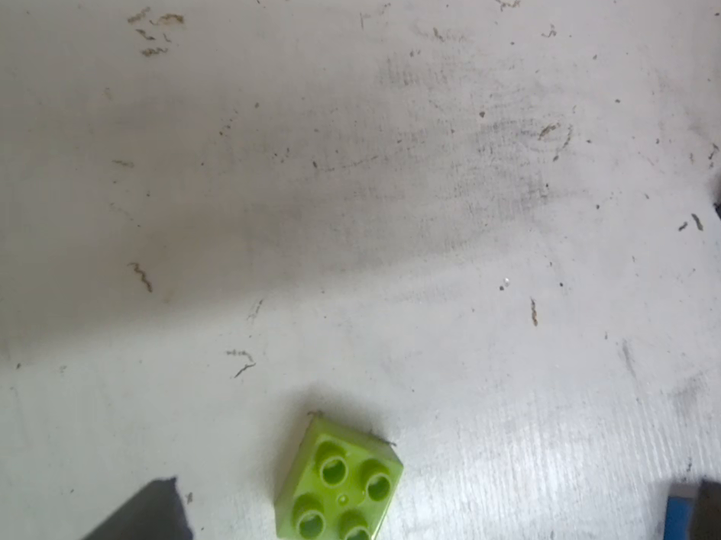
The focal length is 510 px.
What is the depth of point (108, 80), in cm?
16.7
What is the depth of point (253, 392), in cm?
17.6
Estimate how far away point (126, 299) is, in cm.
16.5
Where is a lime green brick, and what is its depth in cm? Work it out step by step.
Location: (334, 498)
Opposite edges: (289, 472), (386, 510)
Span in the image = sqrt((386 - 289)**2 + (510 - 472)**2) = 104 px
Actual span ~ 3.4 cm
Distance from the camera = focal length * actual span / span in the image = 510 * 3.4 / 104 = 16.7 cm
